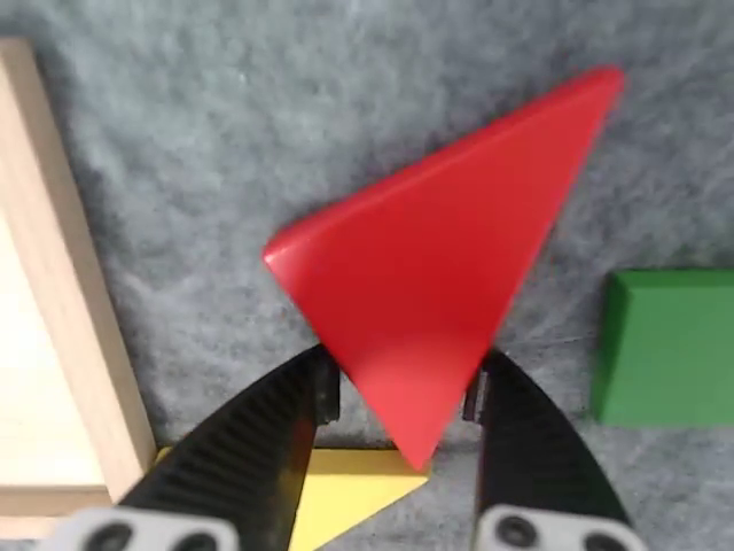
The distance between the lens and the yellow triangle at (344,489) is 13 cm.
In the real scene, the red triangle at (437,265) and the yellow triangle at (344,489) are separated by 7 cm, point to point.
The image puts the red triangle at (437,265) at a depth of 10 cm.
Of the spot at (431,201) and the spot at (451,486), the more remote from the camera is the spot at (451,486).
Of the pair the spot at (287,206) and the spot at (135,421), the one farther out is the spot at (135,421).
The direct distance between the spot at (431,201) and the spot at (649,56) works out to 4 cm.
